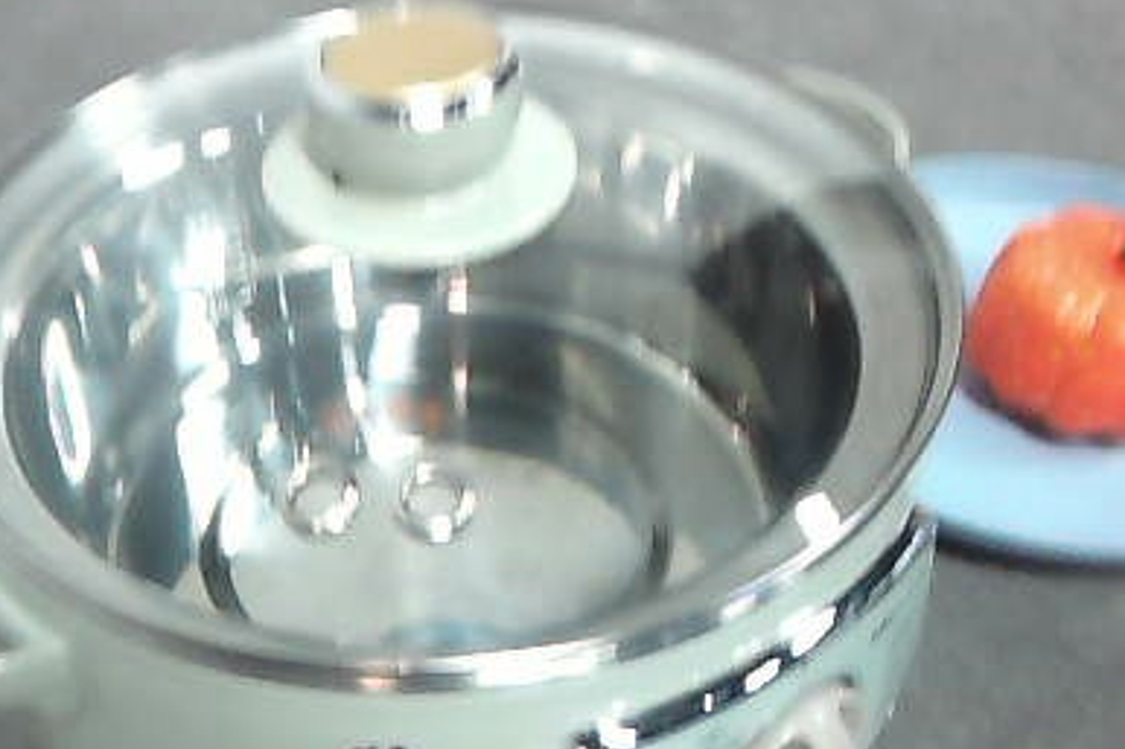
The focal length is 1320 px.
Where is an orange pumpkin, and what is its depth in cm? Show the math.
Position in the image: (1103, 327)
Edge pixels: (1098, 434), (1114, 210)
Apparent span = √((1114 − 1098)² + (434 − 210)²) = 225 px
True span ≈ 7.5 cm
Depth = focal length × true span ÷ apparent span = 1320 × 7.5 ÷ 225 = 44.0 cm
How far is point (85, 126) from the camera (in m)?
0.364
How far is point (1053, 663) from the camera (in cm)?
39.0
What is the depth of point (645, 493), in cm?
37.4
